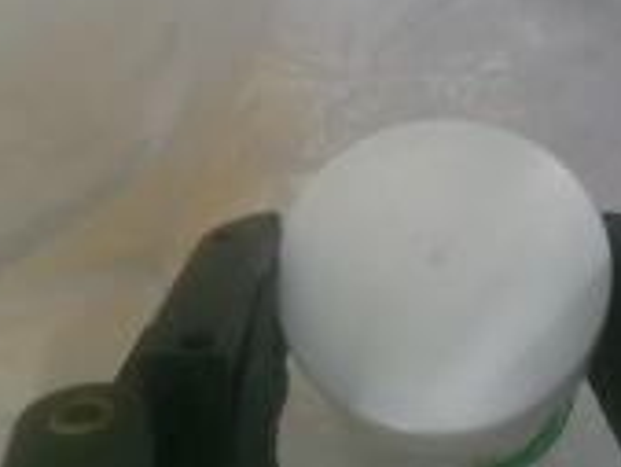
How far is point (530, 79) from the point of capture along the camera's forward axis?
7.64 inches

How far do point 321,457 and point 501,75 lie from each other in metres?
0.10

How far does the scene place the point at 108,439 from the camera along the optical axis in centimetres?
6.6

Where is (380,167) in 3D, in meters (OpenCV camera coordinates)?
(0.008, -0.007, 0.088)

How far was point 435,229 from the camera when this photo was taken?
0.275ft

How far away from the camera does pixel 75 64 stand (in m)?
0.20

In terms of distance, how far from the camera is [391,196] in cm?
8.6

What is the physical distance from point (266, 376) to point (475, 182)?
30 mm

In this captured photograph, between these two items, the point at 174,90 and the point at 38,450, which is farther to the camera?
the point at 174,90

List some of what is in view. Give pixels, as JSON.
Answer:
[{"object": "green band", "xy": [534, 454]}]

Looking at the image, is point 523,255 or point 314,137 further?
point 314,137

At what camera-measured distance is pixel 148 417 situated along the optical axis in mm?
69

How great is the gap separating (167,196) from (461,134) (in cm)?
10.7

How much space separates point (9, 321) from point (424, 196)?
0.11 m

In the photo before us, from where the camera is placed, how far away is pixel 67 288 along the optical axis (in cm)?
17.0

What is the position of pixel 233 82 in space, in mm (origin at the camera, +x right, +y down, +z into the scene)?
(-19, -37, 197)

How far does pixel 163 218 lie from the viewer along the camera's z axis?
180 millimetres

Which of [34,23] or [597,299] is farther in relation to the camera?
[34,23]
